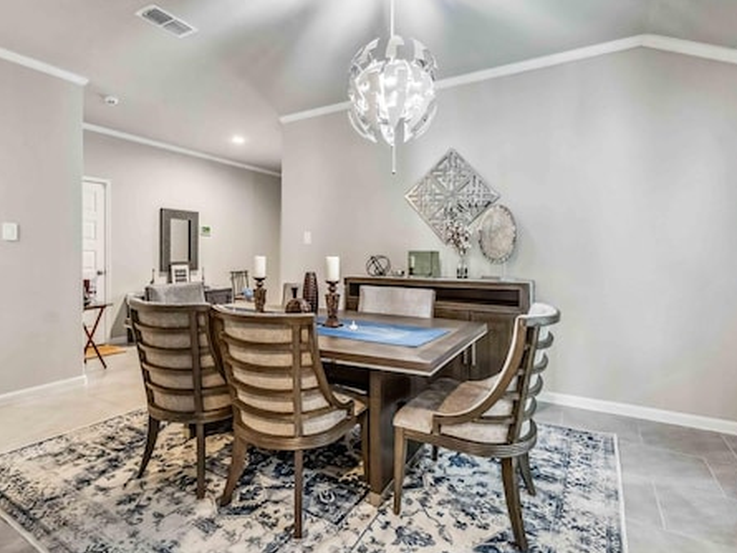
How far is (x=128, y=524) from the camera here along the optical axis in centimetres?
188

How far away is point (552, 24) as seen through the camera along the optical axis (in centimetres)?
297

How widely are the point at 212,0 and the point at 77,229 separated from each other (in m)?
2.33

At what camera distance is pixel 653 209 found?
10.7 ft

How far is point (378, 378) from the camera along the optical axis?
2084 millimetres

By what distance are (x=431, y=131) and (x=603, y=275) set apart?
184cm

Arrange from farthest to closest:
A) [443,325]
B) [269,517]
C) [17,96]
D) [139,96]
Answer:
1. [139,96]
2. [17,96]
3. [443,325]
4. [269,517]

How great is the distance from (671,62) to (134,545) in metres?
4.21

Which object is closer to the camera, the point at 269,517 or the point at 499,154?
the point at 269,517

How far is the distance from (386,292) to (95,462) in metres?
2.05

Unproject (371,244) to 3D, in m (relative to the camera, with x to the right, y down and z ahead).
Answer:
(0.01, -0.32, 4.35)

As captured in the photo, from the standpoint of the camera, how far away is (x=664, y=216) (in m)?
3.23

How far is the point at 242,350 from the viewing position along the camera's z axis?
1772mm

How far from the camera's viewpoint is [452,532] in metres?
1.93

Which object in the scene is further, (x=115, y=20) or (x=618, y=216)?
(x=618, y=216)

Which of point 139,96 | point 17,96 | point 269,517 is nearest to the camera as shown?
point 269,517

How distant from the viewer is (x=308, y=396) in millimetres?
1835

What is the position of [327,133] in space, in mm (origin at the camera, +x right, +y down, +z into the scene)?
(-453, -1515, 4574)

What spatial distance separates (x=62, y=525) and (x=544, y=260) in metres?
3.44

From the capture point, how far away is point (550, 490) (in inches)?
90.2

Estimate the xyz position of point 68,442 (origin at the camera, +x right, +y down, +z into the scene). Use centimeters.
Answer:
(-184, 102, 261)

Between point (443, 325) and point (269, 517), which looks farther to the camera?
point (443, 325)

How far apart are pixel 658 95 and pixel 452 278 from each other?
194 cm
